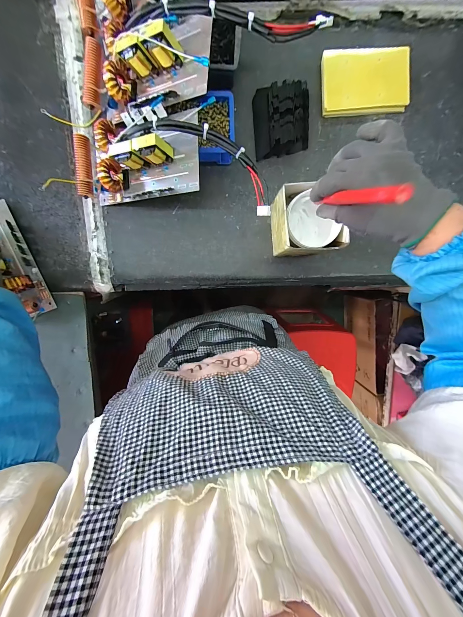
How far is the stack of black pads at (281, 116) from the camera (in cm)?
45.1
